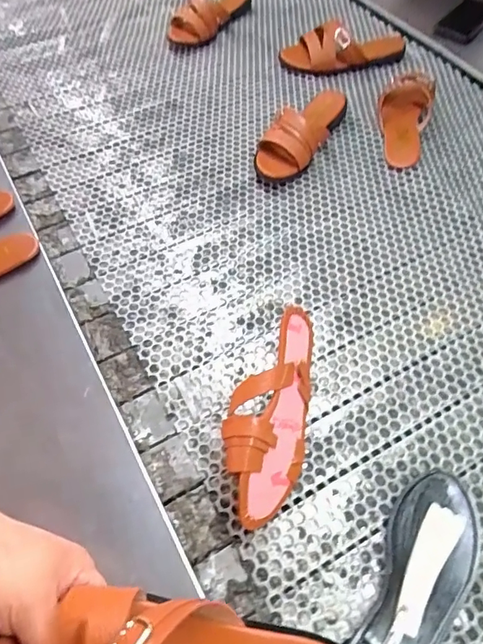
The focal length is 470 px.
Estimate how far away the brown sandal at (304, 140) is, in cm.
76.5
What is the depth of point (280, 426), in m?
0.479
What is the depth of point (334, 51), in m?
0.876
